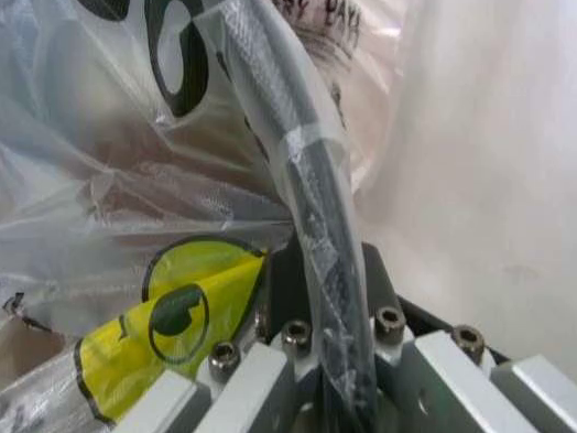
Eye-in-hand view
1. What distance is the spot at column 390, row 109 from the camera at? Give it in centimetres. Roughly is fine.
31
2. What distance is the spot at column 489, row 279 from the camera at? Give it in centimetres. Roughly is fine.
43
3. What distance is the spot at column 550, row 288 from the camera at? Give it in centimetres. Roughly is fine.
40
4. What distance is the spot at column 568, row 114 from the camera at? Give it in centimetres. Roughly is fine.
32
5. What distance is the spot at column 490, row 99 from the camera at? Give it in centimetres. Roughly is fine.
34
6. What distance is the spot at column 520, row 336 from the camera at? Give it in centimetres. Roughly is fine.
44
